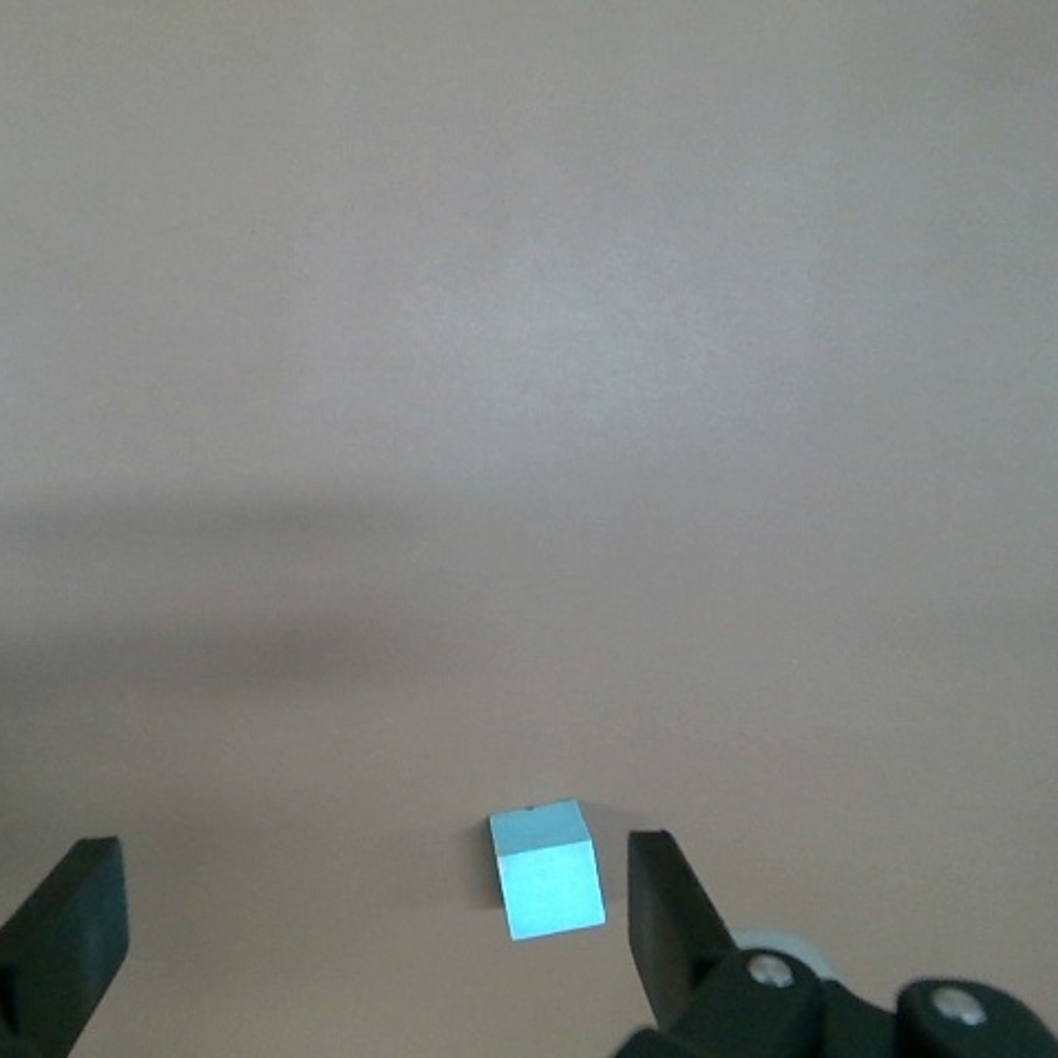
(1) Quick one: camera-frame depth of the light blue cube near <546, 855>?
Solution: Maybe 21.3 in.
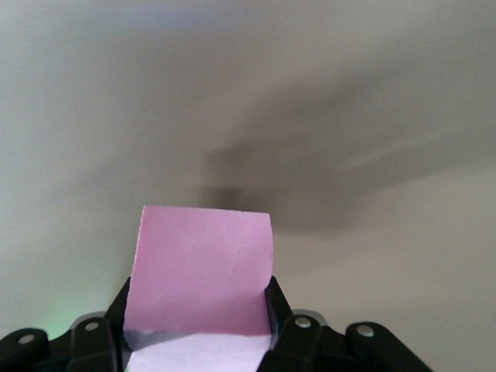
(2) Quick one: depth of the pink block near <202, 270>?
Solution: Maybe 5.3 in.
